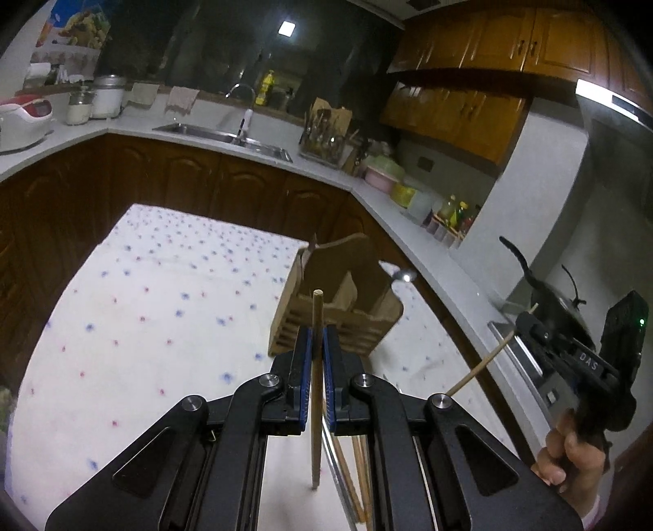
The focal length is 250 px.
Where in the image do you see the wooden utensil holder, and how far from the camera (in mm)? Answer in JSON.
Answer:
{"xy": [347, 285], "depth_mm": 321}

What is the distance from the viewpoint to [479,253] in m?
0.866

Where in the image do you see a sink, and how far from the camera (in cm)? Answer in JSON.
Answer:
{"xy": [229, 136], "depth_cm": 139.6}

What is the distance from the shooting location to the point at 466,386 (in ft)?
1.361

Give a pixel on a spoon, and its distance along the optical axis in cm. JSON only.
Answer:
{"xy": [404, 277], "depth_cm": 34.0}

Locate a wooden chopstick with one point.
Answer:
(315, 409)

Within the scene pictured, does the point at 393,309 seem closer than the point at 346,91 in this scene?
Yes

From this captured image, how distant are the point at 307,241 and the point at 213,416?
1462 mm

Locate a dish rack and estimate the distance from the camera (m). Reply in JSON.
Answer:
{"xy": [327, 138], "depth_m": 1.477}

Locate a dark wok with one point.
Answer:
(559, 298)

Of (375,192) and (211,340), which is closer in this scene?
(211,340)

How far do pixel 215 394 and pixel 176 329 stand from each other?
0.108 meters

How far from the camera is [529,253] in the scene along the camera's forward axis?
0.651 meters

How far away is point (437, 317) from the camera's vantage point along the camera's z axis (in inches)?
23.47

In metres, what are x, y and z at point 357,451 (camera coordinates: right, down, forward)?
(0.053, 0.230, 0.251)

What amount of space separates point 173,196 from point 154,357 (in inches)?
46.38

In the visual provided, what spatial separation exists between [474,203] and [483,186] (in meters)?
0.112

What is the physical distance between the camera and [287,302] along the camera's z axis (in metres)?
0.289

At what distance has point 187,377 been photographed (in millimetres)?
255

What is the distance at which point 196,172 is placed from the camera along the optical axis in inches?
44.25

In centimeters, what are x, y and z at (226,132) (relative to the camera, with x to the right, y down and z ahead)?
(-60.0, -91.8, 145.8)

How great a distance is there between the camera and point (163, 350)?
10.54 inches

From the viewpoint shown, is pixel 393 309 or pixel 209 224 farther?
pixel 209 224
